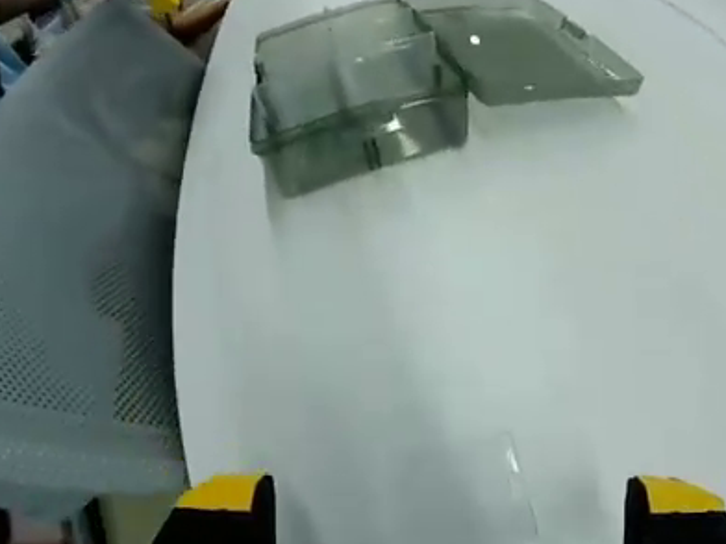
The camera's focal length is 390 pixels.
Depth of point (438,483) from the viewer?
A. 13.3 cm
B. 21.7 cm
A
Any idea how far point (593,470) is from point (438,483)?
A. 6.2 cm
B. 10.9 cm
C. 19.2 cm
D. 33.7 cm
A
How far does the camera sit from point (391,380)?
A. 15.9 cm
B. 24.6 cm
A
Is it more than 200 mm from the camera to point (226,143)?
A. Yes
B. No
A
